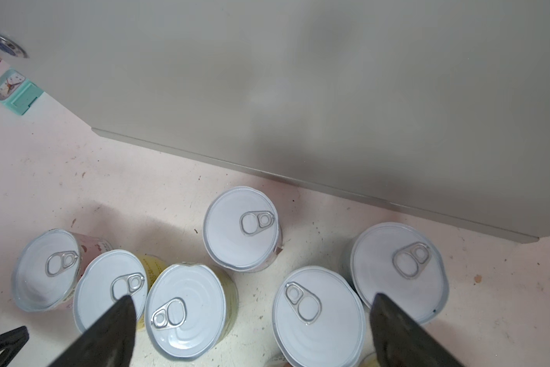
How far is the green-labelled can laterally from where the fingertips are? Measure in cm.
left by 5.2

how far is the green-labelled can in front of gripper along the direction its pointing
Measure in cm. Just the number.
8.9

